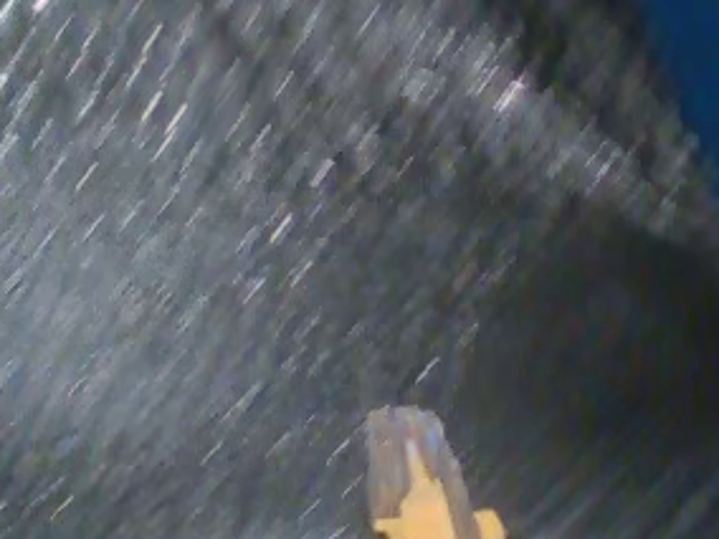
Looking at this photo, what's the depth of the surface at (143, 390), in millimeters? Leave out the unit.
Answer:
481
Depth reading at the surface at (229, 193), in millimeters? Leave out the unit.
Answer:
498
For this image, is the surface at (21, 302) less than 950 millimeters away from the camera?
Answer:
Yes
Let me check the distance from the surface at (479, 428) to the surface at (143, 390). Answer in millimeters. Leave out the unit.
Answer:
106
